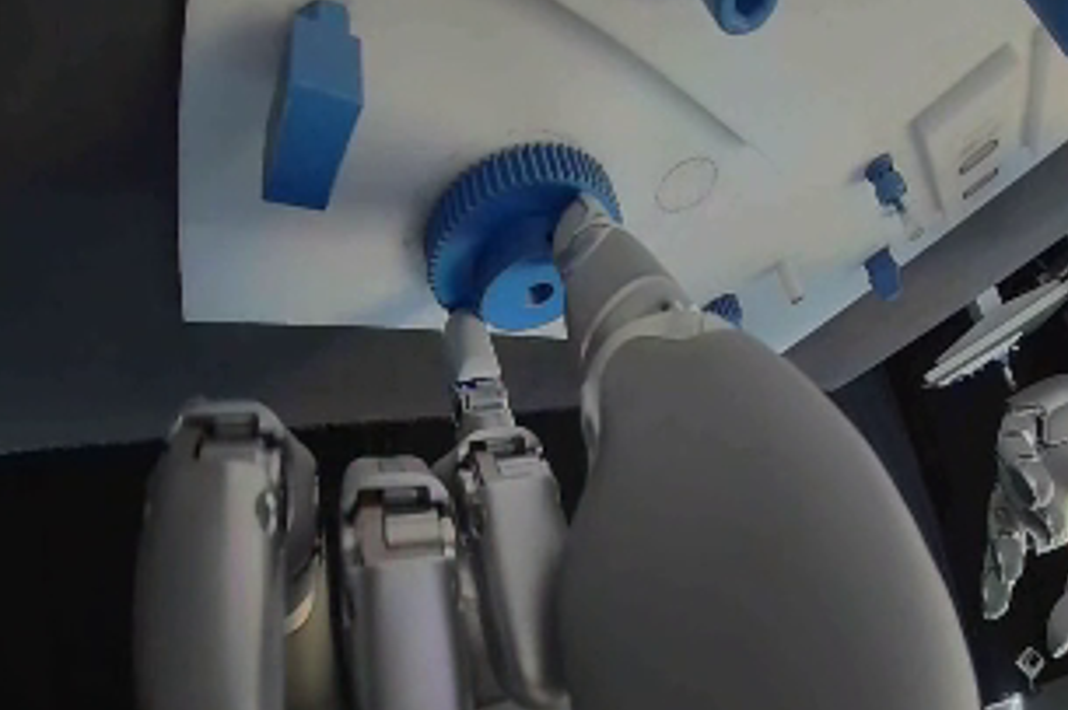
After rotating the photo 90 degrees counterclockwise, is the blue gear lower or higher than the blue block at (320, 96)?
[A] higher
[B] lower
[A] higher
Would shifting the blue gear to the right, in the camera's view, reduce its clearance from the blue block at (320, 96)?
[A] no
[B] yes
[A] no
Which of the blue block at (320, 96) or the blue gear could the wrist camera touch with a shorter straight move?
[A] the blue gear
[B] the blue block
[B] the blue block
